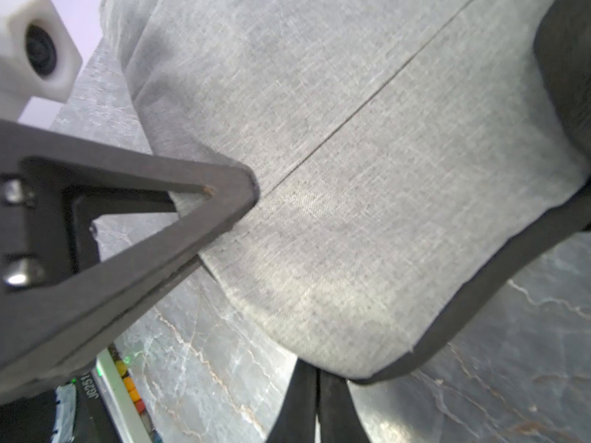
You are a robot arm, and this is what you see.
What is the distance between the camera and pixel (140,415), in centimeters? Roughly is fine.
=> 18 centimeters
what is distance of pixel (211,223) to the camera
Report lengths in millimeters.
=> 83 millimeters
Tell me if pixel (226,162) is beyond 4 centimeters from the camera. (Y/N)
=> Y
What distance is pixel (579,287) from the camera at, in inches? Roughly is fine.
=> 4 inches
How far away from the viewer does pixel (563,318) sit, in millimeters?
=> 91 millimeters
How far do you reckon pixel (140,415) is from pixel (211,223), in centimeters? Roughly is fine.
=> 17 centimeters
